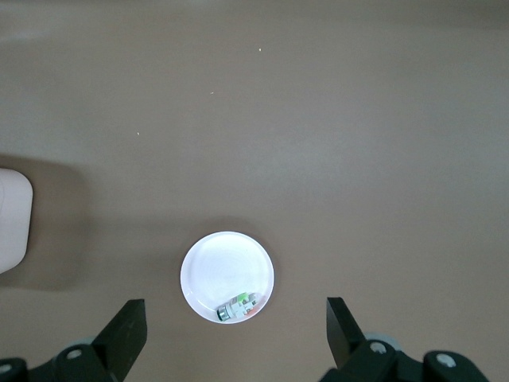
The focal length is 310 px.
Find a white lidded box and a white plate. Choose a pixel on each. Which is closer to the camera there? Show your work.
White lidded box: pixel (12, 227), depth ≈ 54.2 cm
White plate: pixel (209, 263), depth ≈ 61.9 cm
Depths: 54.2 < 61.9
Closer: white lidded box
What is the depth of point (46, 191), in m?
0.61
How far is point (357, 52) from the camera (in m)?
0.62
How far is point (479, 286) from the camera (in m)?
0.64
